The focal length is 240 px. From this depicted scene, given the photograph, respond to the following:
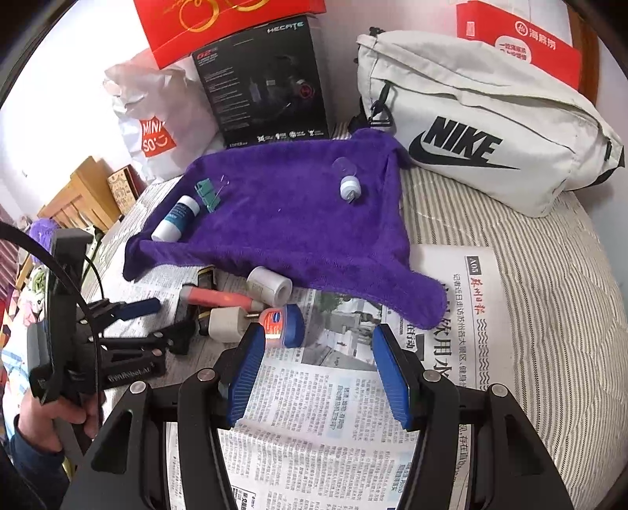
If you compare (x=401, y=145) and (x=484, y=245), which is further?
(x=401, y=145)

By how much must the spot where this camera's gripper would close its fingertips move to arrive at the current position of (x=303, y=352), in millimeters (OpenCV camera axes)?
(-14, 33, 58)

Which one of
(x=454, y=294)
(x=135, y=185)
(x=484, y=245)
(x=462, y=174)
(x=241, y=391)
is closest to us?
(x=241, y=391)

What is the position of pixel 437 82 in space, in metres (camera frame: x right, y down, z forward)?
(0.146, -0.227, 0.205)

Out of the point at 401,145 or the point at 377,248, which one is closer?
the point at 377,248

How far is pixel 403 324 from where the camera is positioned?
0.610 ft

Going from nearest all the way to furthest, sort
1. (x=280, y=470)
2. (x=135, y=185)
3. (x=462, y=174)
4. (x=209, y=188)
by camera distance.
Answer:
(x=280, y=470)
(x=462, y=174)
(x=209, y=188)
(x=135, y=185)

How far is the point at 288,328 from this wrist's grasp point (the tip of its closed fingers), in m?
0.057

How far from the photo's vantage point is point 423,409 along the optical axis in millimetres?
65

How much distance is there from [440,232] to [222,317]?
9.05 inches

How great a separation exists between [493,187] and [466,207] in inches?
1.95

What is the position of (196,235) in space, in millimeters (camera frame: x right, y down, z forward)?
(-163, -41, 291)

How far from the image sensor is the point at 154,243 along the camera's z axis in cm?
25.2

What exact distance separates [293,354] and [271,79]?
0.396m

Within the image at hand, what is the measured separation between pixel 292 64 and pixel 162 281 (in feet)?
1.208

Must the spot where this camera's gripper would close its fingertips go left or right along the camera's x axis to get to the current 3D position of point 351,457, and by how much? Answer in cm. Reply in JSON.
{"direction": "right", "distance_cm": 2.1}

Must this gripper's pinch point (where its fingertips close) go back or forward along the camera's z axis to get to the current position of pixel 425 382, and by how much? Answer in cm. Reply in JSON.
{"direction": "back", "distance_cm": 5.7}

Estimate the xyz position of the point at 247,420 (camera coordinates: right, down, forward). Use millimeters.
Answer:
(-56, 121, 156)

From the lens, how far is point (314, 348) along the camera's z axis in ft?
0.618

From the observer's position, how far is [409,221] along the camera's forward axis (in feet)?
0.814

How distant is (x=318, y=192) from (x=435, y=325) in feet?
0.680

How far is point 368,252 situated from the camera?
227 millimetres

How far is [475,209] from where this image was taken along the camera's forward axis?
0.804 feet

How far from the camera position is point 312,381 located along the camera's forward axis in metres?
0.172

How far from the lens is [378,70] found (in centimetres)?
22.7

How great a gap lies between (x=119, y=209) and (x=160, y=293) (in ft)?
2.586

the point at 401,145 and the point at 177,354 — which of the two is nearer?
the point at 177,354
